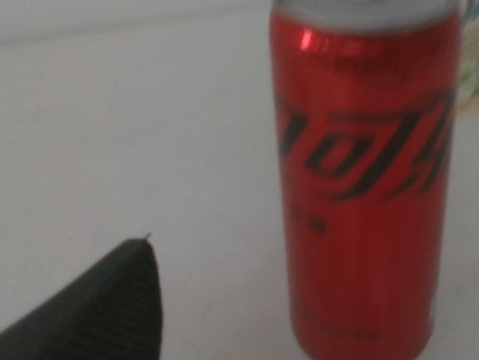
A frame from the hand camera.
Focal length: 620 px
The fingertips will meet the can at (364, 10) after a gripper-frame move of 1 centimeter to the right, 4 centimeters up and 6 centimeters forward.
